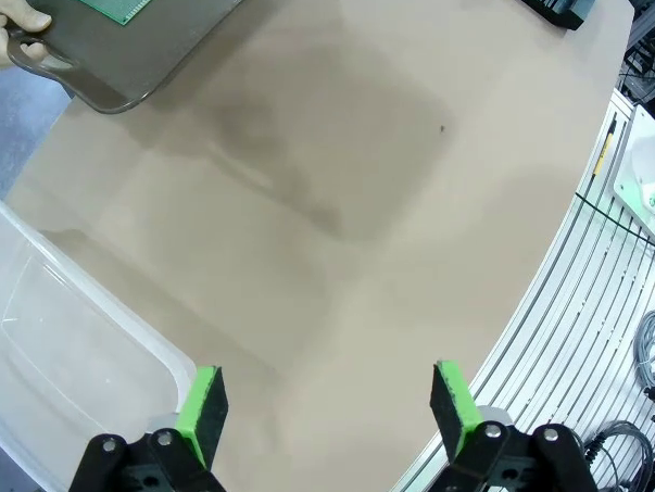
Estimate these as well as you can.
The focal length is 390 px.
How far are the black rack near (545, 0) and the brown table near (415, 236) from each other, in centimeters?
43.8 centimetres
I want to know how far the brown table near (415, 236) is from the camera. Report lengths in centimeters.
40.5 centimetres
What distance separates the point at (349, 282) from the camera, in centimeters?
39.5 centimetres
Which is the far one, the black rack near (545, 0) or the point at (101, 477)?
The black rack near (545, 0)
Report the depth value at the point at (537, 395). Report lengths in centimeters.
52.0 centimetres
Using depth, how far is the point at (101, 477) from the point at (486, 305), in centimeters?
39.8 centimetres
Please tell me the depth of the point at (217, 469) as seen from the camera. Report lengths in centimeters.
35.9 centimetres
Estimate how far the point at (239, 353) lies from the point at (537, 395) in the physical scene. Report lengths in centimeters.
45.7 centimetres
